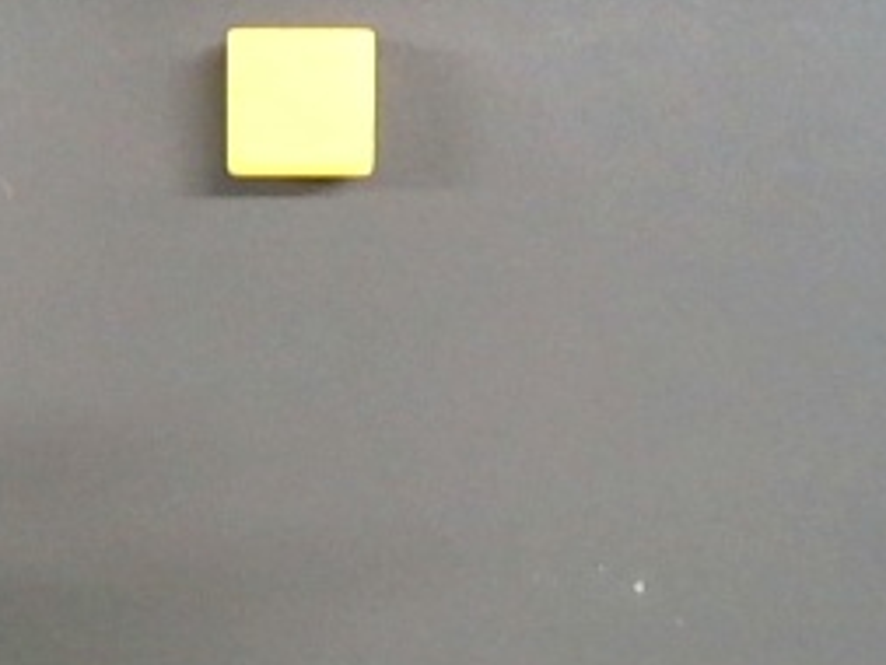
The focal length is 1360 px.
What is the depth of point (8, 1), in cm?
50.7
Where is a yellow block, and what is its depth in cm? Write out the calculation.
Position in the image: (302, 82)
Opposite edges: (301, 29), (301, 176)
Span in pixels = 176 - 29 = 147 px
Actual span: about 4.9 cm
Depth = focal length * actual span / span in pixels = 1360 * 4.9 / 147 = 45.3 cm
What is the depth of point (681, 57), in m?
0.505
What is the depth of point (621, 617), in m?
0.542
